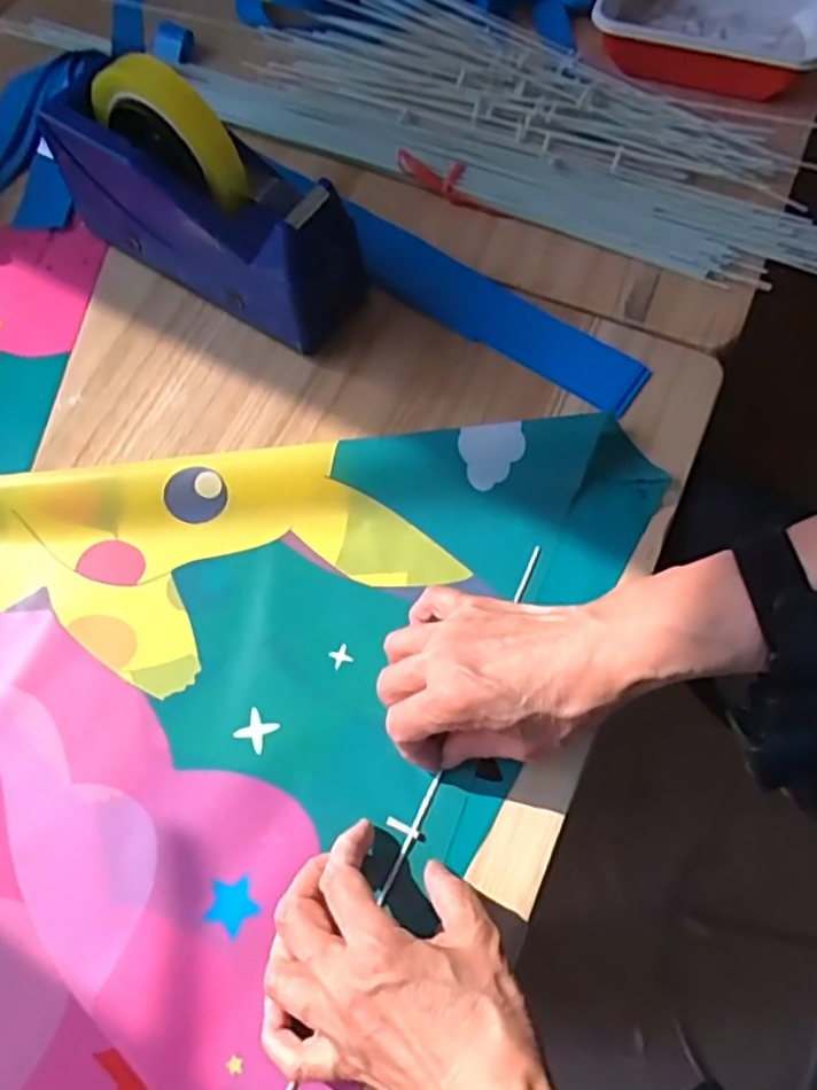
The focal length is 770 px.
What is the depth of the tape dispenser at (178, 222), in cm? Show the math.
Opposite edges: (40, 115), (363, 294)
Actual size ≈ 23.3 cm
Size in pixels = sqrt((363 - 40)^2 + (294 - 115)^2) = 369 px
Distance = focal length * actual size / size in pixels = 770 * 23.3 / 369 = 48.6 cm
